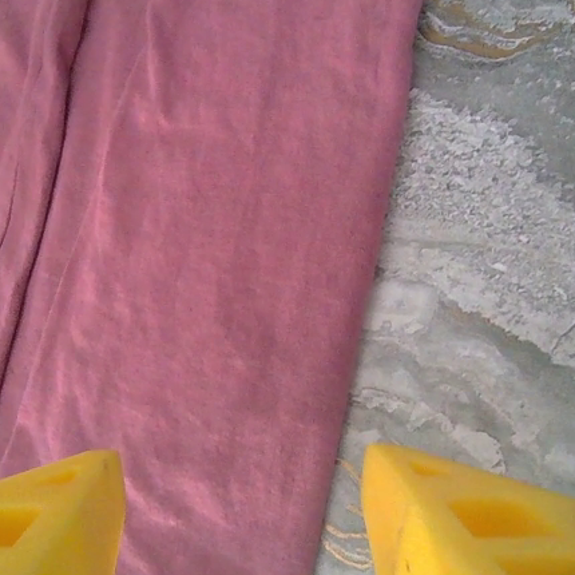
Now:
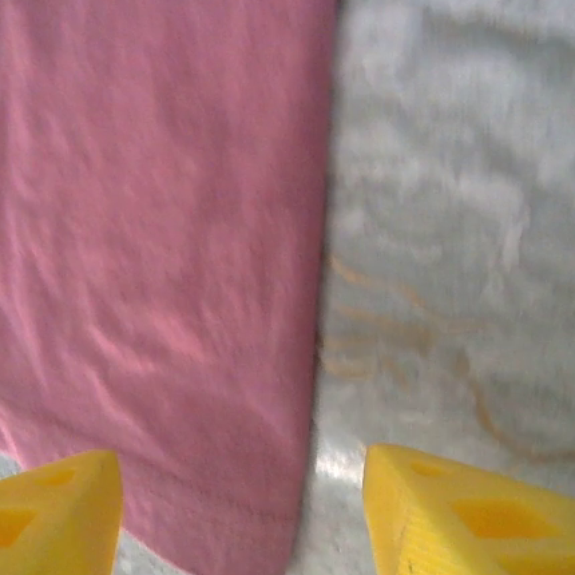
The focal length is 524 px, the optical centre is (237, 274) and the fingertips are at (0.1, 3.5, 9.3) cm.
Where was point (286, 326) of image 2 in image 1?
[301, 516]
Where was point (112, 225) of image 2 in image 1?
[158, 391]
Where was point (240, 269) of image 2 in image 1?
[268, 458]
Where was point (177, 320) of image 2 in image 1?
[205, 487]
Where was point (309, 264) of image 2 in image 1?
[327, 467]
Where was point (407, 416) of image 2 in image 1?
out of view
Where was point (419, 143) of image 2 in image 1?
[427, 392]
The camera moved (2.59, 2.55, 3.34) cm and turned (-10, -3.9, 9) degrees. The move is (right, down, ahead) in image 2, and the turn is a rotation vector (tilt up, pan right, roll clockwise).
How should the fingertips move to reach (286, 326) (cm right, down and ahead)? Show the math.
Match in image 1: (301, 516)
Lens distortion: small
Corrected for the turn = (301, 516) rotated by (10, 3.9, -9) degrees = (361, 400)
Shift in x = 361 - 286 = 75 px
Pixels from centre = 361 - 237 = 124 px
Depth = (focal length * move right - pixels from centre * move ahead) / shift = (524 * 2.59 - 124 * 3.34) / 75 = (1357.16 - 414.16) / 75 = 943 / 75 = 12.6 cm
Right of the camera = (x - centre x) * depth / focal length = (286 - 237) * 12.6 / 524 = 1.2 cm
Down from the camera = (y - centre y) * depth / focal length = (326 - 274) * 12.6 / 524 = 1.3 cm
Offset = (right, down, depth) - fingertips = (1.2, 1.3, 12.6) - (0.1, 3.5, 9.3) = (1.1, -2.2, 3.3) cm
Would closing now pinch that exact spot? no
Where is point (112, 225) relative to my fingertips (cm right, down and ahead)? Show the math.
Match in image 1: (158, 391)
Lens distortion: small
Corrected for the turn = (158, 391) rotated by (10, 3.9, -9) degrees = (207, 305)
Shift in x = 207 - 112 = 95 px
Pixels from centre = 207 - 237 = -30 px
Depth = (focal length * move right - pixels from centre * move ahead) / shift = (524 * 2.59 - (-30) * 3.34) / 95 = (1357.16 - (-100.2)) / 95 = 1457.36 / 95 = 15.3 cm
Right of the camera = (x - centre x) * depth / focal length = (112 - 237) * 15.3 / 524 = -3.6 cm
Down from the camera = (y - centre y) * depth / focal length = (225 - 274) * 15.3 / 524 = -1.4 cm
Offset = (right, down, depth) - fingertips = (-3.6, -1.4, 15.3) - (0.1, 3.5, 9.3) = (-3.7, -4.9, 6.0) cm
Would closing now pinch that exact spot? no
